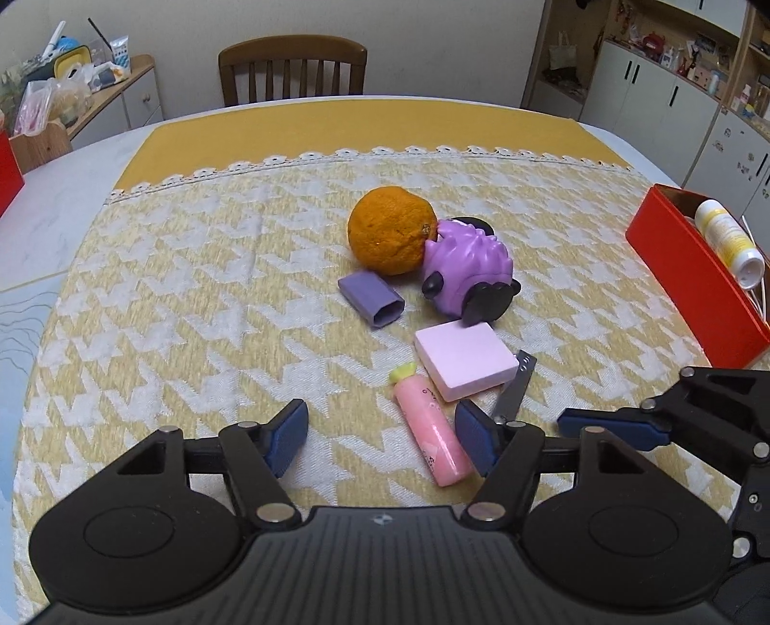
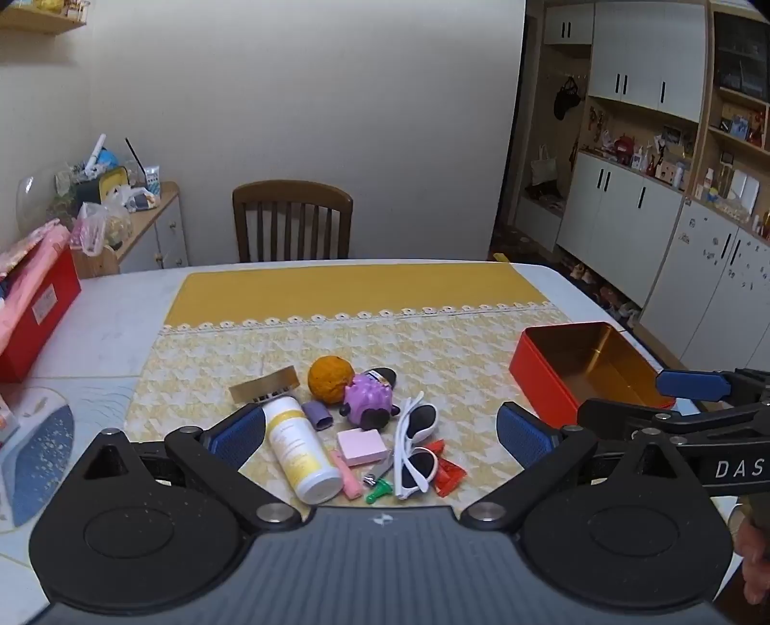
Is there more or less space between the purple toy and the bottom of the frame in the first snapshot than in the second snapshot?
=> more
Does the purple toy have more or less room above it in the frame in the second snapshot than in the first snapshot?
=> more
